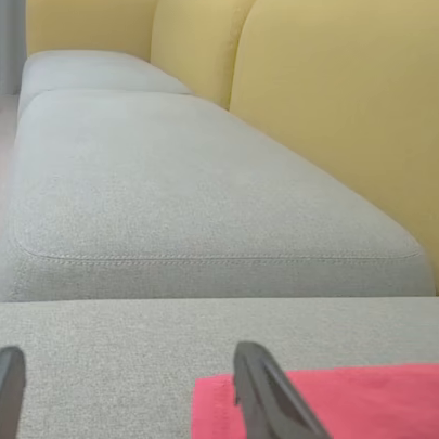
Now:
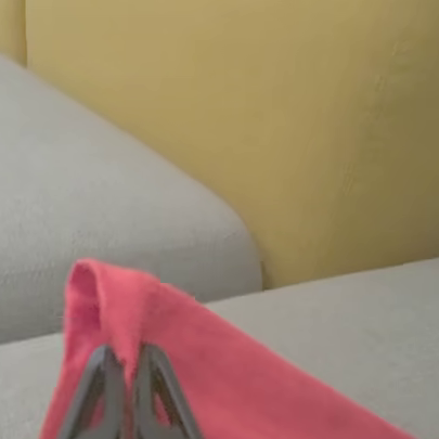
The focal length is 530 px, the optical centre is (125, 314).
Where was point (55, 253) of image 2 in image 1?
[249, 246]
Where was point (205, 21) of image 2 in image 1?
[407, 70]
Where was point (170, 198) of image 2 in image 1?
[354, 219]
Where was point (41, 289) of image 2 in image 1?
[232, 273]
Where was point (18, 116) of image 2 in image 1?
[224, 145]
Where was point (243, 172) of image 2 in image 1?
[428, 205]
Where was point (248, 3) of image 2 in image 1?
out of view
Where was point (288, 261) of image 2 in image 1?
out of view
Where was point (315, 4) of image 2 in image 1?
out of view
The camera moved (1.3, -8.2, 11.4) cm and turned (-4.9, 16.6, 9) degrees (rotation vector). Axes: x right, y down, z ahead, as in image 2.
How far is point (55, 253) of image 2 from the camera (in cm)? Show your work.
Match in image 1: (249, 246)
Lens distortion: small
With the camera's turn undone = (249, 246) rotated by (4.9, -16.6, -9) degrees = (79, 195)
Disparity in y = 195 - 253 = -58 px
Pixels from centre = 195 - 314 = -119 px
Depth = (focal length * move down - pixels from centre * move ahead) / disparity = (530 * (-8.2) - (-119) * 11.4) / (-58) = (-4346 - (-1356.6)) / (-58) = -2989.4 / (-58) = 51.5 cm
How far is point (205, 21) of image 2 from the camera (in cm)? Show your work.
Match in image 1: (407, 70)
Lens distortion: too large to triangulate
Depth by eye ≈ 71.3 cm
